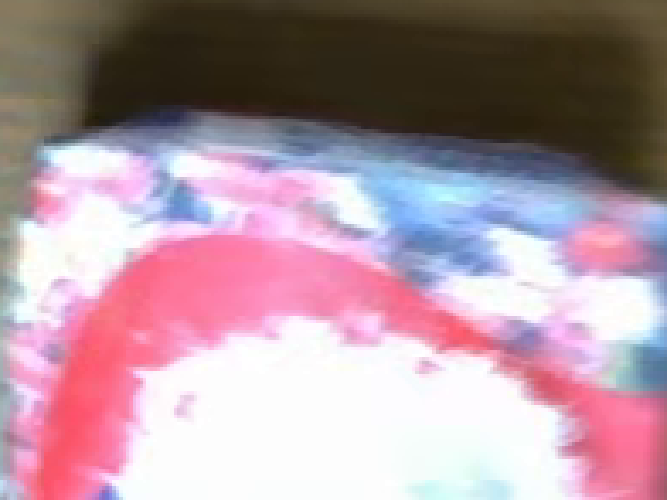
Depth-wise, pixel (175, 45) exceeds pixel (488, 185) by 1.5 inches.
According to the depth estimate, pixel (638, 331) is 8.4 inches from the camera.
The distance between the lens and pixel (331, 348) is 7.9 inches.
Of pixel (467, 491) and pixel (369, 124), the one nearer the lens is pixel (467, 491).
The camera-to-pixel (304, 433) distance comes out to 7.9 inches.
